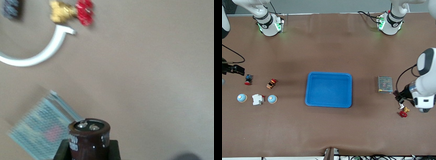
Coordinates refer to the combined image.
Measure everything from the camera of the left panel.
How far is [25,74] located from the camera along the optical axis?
398mm

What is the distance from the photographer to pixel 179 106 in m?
0.413

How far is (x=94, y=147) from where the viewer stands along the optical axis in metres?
0.129

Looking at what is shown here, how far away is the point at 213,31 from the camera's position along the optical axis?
0.381 metres

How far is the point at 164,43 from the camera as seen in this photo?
1.267 feet

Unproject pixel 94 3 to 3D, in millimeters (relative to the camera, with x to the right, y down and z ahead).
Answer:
(-23, -140, 371)

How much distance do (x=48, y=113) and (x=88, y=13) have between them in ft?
0.635

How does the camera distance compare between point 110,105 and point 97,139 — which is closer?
point 97,139

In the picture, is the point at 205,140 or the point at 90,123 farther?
the point at 205,140

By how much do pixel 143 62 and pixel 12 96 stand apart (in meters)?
0.271

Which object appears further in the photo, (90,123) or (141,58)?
(141,58)

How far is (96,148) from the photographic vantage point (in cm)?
13.0

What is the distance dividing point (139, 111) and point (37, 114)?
7.82 inches

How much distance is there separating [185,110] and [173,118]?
0.092 feet

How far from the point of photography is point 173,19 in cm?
37.7

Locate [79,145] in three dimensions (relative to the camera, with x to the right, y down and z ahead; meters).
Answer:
(-0.018, 0.042, 0.129)

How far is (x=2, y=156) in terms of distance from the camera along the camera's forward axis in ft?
1.435

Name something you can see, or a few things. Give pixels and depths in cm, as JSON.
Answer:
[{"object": "dark capacitor", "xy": [88, 150], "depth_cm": 12.8}, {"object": "white clamp", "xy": [19, 62], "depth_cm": 37.2}]
